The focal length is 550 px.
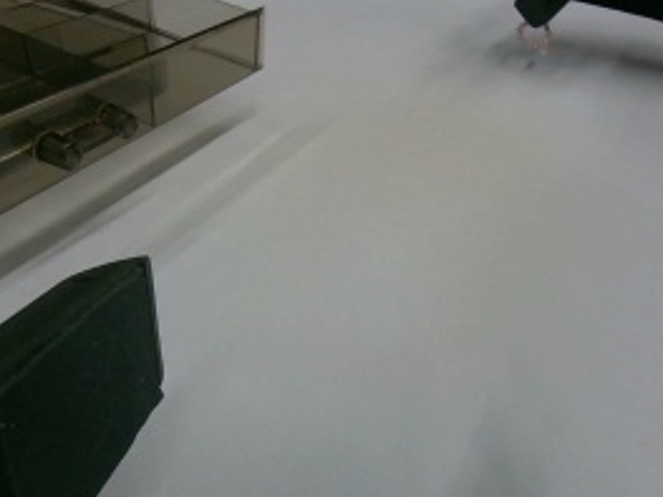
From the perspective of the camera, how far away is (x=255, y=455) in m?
0.16

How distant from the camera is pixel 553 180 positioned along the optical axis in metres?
0.28

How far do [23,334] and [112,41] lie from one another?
0.821ft

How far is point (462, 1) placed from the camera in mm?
498

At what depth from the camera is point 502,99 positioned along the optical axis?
0.35 metres

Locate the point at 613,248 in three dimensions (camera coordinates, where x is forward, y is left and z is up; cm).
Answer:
(23.9, -12.9, 0.0)

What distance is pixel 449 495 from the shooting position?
0.494 feet

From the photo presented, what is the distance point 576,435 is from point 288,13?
381 mm

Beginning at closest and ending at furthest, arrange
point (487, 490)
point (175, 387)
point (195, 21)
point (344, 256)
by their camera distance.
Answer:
1. point (487, 490)
2. point (175, 387)
3. point (344, 256)
4. point (195, 21)

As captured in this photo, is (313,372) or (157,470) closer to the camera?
(157,470)

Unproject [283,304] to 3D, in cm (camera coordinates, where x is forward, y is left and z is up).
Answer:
(20.4, 1.7, -2.1)

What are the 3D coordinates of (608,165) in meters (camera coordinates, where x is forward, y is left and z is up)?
(0.295, -0.156, 0.047)

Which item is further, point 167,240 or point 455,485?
point 167,240

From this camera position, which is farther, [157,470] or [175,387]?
[175,387]

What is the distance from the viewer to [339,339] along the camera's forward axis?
19.2cm

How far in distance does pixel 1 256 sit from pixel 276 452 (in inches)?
5.29

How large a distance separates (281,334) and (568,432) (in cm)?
10.0

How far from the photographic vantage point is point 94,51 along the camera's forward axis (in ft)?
0.90

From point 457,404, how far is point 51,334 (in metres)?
0.13

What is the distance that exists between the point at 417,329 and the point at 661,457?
0.09 m

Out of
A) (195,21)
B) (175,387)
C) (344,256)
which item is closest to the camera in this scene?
(175,387)

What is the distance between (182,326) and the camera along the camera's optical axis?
19.4 cm

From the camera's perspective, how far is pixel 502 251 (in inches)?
9.20
